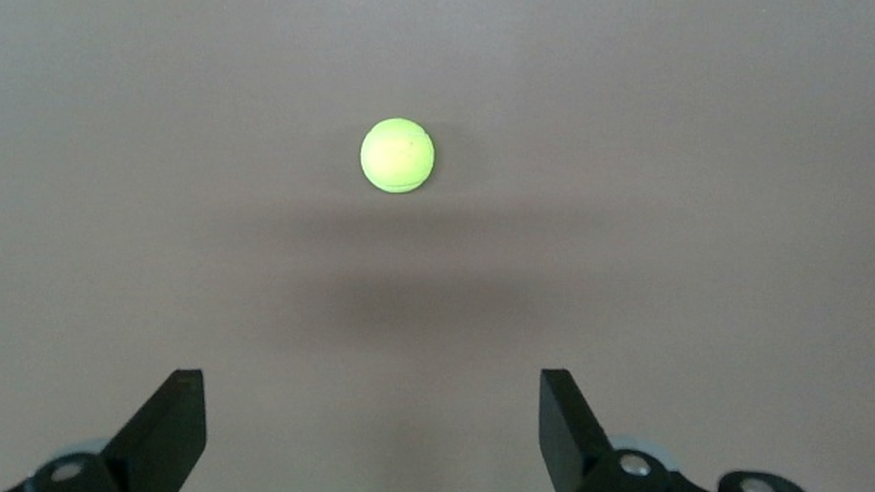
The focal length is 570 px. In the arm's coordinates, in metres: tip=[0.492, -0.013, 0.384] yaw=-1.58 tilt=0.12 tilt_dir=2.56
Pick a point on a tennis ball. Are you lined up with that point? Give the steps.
Tennis ball: at (397, 156)
Where the gripper would land: (422, 163)
Offset right in the picture ~ -0.021 m
Offset up in the picture ~ 0.008 m
Picture right, in the arm's axes = (cos(yaw), sin(yaw)) = (cos(-1.58), sin(-1.58)) = (-0.009, -1.000)
Picture up, in the arm's axes = (-sin(yaw), cos(yaw)) = (1.000, -0.009)
Move = offset right * picture right + offset up * picture up = -0.021 * (-0.009, -1.000) + 0.008 * (1.000, -0.009) = (0.008, 0.021) m
Target = tip + move = (0.492, -0.013) + (0.008, 0.021) = (0.500, 0.008) m
Length of the move = sqrt(0.008**2 + 0.021**2) = 0.022 m
Lined up (within 0.02 m)? 0.022 >= 0.02, so no
